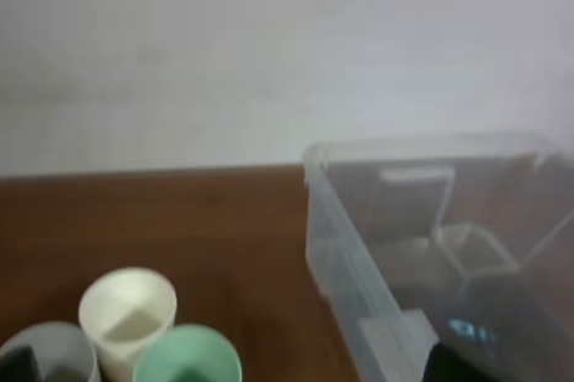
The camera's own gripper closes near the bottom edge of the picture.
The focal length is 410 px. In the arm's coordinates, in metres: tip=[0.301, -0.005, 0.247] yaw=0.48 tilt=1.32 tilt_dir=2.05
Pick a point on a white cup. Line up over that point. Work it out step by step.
White cup: pixel (127, 308)
Going straight down, the gripper lands: below the picture
Gap right in the picture ≈ -0.096 m
Gap up in the picture ≈ 0.177 m
Picture right, in the arm's axes = (cos(yaw), sin(yaw)) = (cos(0.48), sin(0.48)) = (0.887, 0.462)
Picture up, in the arm's axes = (-sin(yaw), cos(yaw)) = (-0.462, 0.887)
Move = gap right * picture right + gap up * picture up = -0.096 * (0.887, 0.462) + 0.177 * (-0.462, 0.887) = (-0.167, 0.113) m
Goal = tip + move = (0.301, -0.005) + (-0.167, 0.113) = (0.134, 0.108) m
Length of the move = sqrt((-0.167)^2 + 0.113^2) = 0.202 m
Lined up to begin with (within 0.02 m)? 0.202 >= 0.02, so no
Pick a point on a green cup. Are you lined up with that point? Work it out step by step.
Green cup: pixel (188, 372)
Going straight down, the gripper lands: below the picture
Gap right in the picture ≈ -0.036 m
Gap up in the picture ≈ 0.126 m
Picture right, in the arm's axes = (cos(yaw), sin(yaw)) = (cos(0.48), sin(0.48)) = (0.887, 0.462)
Picture up, in the arm's axes = (-sin(yaw), cos(yaw)) = (-0.462, 0.887)
Move = gap right * picture right + gap up * picture up = -0.036 * (0.887, 0.462) + 0.126 * (-0.462, 0.887) = (-0.090, 0.095) m
Goal = tip + move = (0.301, -0.005) + (-0.090, 0.095) = (0.211, 0.090) m
Length of the move = sqrt((-0.090)^2 + 0.095^2) = 0.131 m
Lined up (within 0.02 m)? 0.131 >= 0.02, so no
